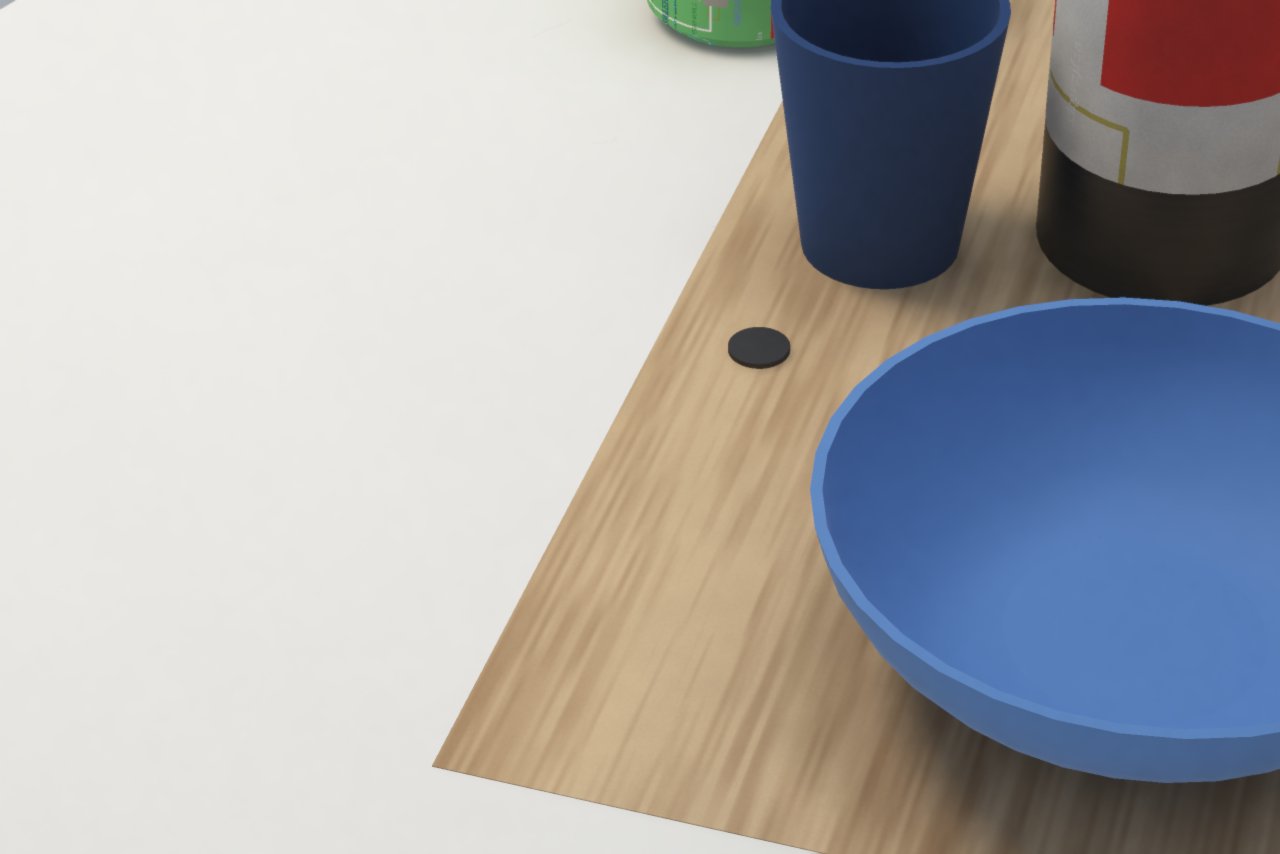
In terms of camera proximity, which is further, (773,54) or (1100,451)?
(773,54)

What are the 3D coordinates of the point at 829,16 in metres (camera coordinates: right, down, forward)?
(0.056, -0.122, 0.813)

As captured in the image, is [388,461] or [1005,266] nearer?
[388,461]

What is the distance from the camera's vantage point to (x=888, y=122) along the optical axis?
2.528ft

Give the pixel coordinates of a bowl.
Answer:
[1073,531]

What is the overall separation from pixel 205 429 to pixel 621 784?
183 mm

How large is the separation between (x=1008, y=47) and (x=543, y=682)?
34.0cm

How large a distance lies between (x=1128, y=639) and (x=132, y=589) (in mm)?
258

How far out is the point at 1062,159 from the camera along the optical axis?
801 mm

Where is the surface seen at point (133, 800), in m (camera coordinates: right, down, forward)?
(-0.122, 0.090, 0.657)

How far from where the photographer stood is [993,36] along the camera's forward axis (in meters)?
0.77

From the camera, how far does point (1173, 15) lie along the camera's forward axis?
0.75m

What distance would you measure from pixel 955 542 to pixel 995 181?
186 mm

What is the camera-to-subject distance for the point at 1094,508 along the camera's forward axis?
0.73m

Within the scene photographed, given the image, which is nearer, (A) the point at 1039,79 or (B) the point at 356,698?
(B) the point at 356,698

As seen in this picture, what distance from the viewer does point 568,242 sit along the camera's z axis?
2.752 feet

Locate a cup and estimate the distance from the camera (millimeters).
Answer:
(886,128), 772 millimeters

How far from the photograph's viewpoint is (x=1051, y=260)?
0.82 m

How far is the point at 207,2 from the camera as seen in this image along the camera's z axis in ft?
3.15
